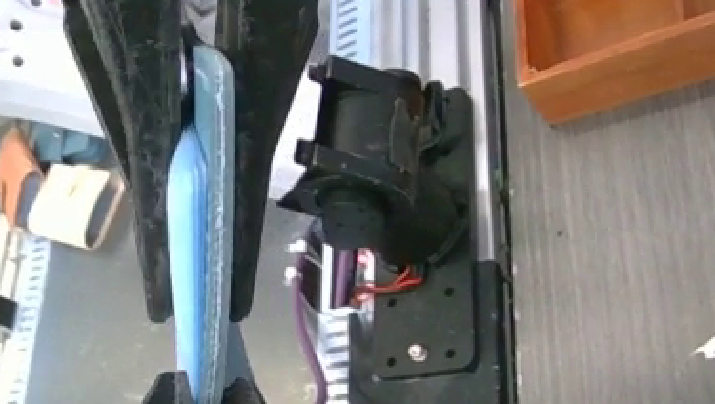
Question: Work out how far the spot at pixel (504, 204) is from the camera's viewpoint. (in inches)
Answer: approx. 21.5 inches

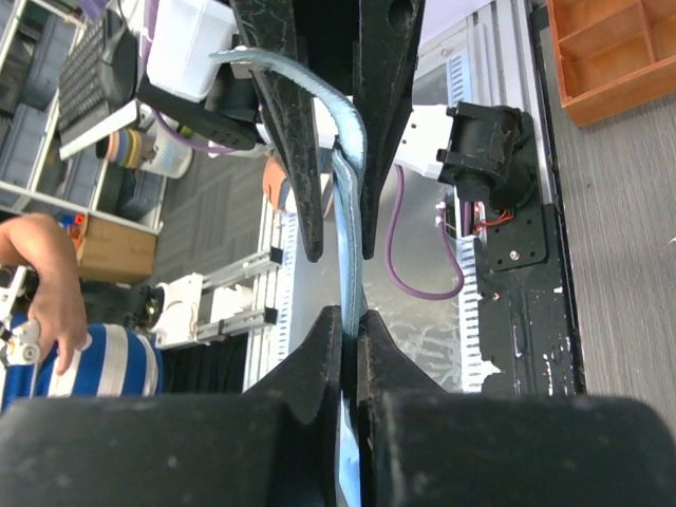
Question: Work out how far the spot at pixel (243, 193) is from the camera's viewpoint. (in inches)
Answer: approx. 111.7 inches

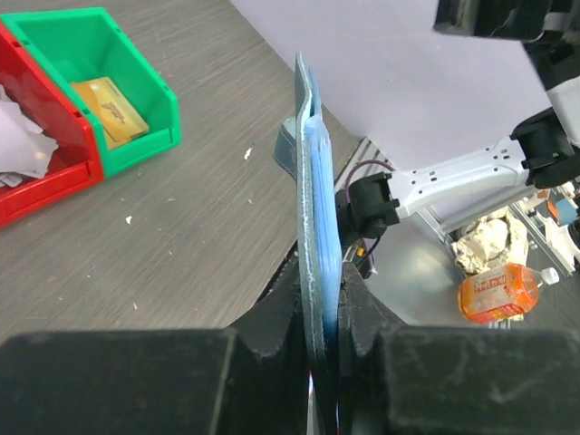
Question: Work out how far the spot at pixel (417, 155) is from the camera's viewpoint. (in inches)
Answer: approx. 33.7 inches

